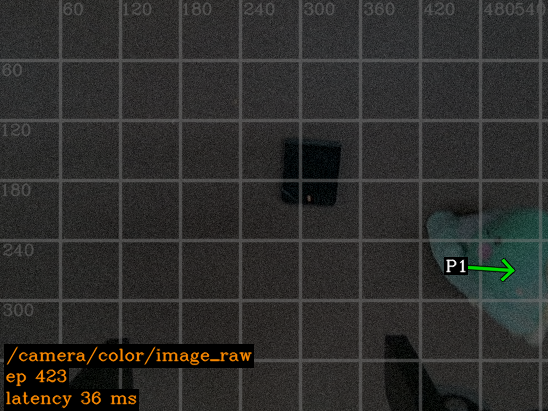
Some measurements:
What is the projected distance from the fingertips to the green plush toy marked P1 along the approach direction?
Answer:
approximately 23.4 centimeters
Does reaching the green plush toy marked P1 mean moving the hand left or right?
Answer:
right
